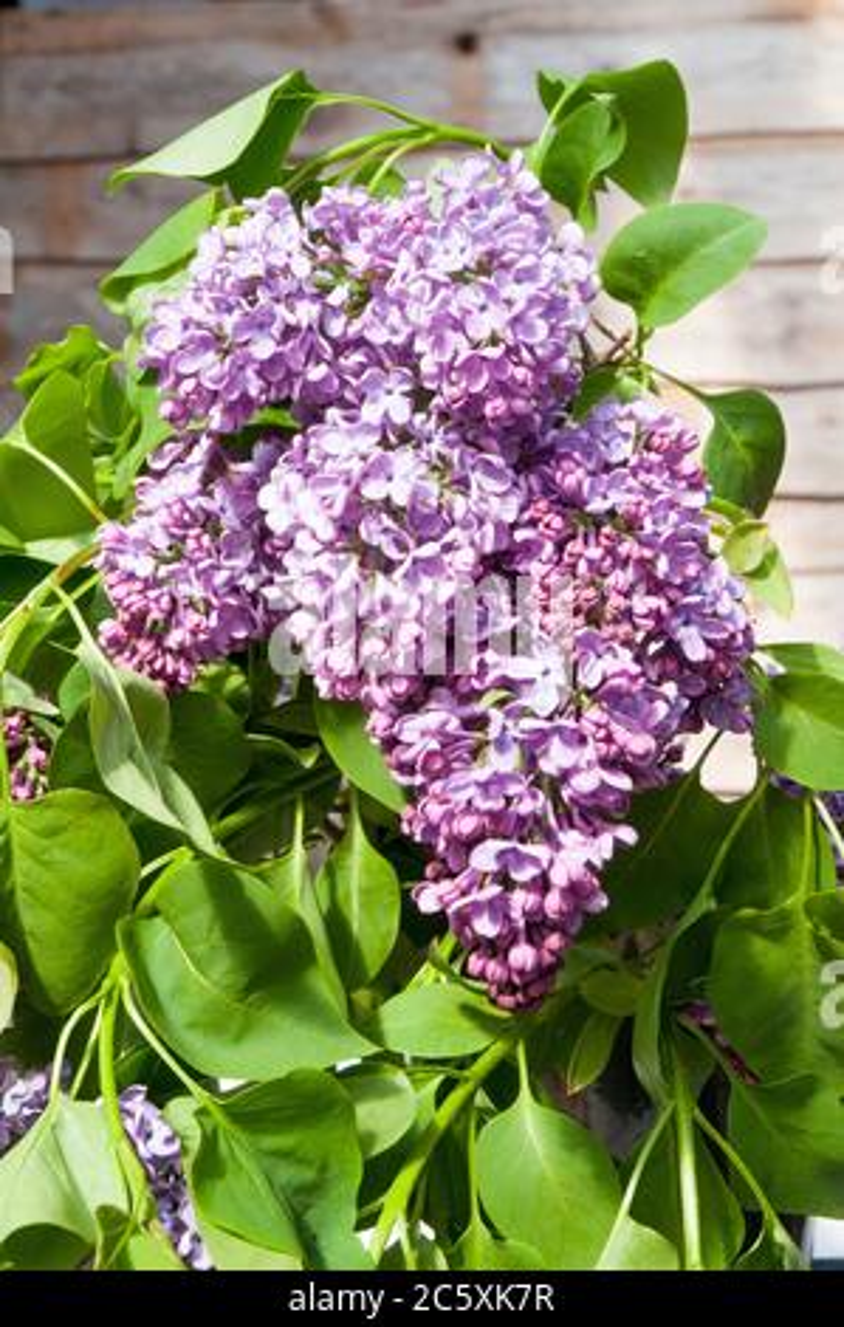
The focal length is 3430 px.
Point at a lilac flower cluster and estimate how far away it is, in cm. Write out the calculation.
Location: (436, 529)
Edges: (283, 199), (597, 902)
Span in the image = √((597 - 283)² + (902 - 199)²) = 770 px
Real span ≈ 20.1 cm
Depth = focal length × real span / span in the image = 3430 × 20.1 / 770 = 89.5 cm
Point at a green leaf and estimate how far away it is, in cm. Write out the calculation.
Location: (235, 978)
Edges: (156, 899), (320, 1065)
Span in the image = √((320 - 156)² + (1065 - 899)²) = 233 px
Real span ≈ 6.2 cm
Depth = focal length × real span / span in the image = 3430 × 6.2 / 233 = 91.3 cm
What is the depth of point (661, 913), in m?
0.98
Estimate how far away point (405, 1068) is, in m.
0.94
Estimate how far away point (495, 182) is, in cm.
93.7
